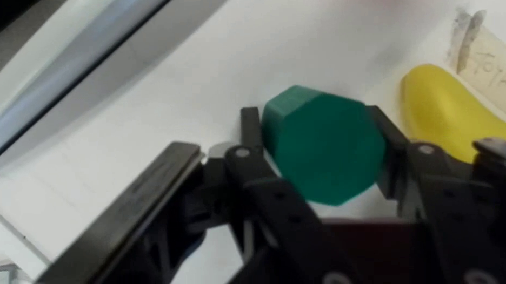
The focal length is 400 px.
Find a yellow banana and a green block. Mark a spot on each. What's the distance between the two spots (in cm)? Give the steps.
Yellow banana: pixel (461, 116), depth ~ 15.8 cm
Green block: pixel (330, 149), depth ~ 14.2 cm
Gap in the image plane ~ 5.7 cm
Depth gap = 15.8 - 14.2 = 1.6 cm
Distance = sqrt(gap in the image plane**2 + depth gap**2) = sqrt(5.7**2 + 1.6**2) = 5.9 cm
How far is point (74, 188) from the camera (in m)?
0.168
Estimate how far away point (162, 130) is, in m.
0.170
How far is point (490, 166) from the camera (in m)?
0.118
